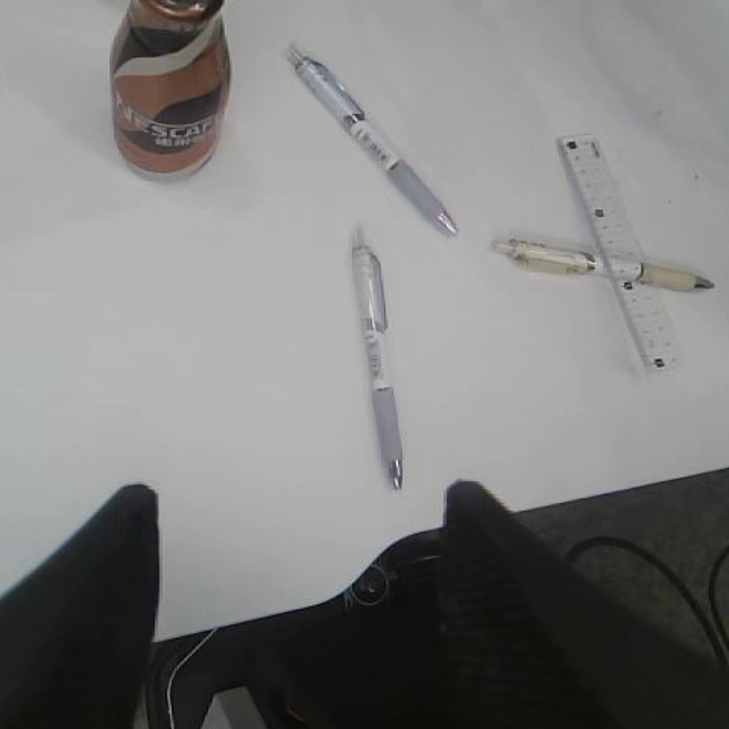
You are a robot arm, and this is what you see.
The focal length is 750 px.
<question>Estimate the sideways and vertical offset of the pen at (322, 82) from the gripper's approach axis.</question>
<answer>1.5 centimeters to the right, then 5.6 centimeters up</answer>
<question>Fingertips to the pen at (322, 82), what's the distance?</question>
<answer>37.6 centimeters</answer>
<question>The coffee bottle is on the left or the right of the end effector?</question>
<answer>left</answer>
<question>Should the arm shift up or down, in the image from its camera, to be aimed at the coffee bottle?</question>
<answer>up</answer>
